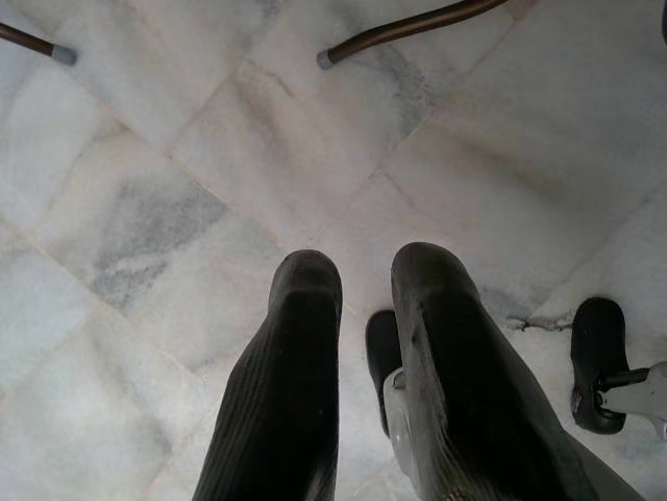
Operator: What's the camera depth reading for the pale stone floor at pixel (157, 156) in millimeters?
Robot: 680
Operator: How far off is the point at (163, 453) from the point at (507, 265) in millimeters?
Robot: 617
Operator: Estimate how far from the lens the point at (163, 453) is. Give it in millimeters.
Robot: 679
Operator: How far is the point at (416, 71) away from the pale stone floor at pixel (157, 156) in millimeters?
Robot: 428
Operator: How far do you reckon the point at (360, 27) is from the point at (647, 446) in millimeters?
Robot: 771
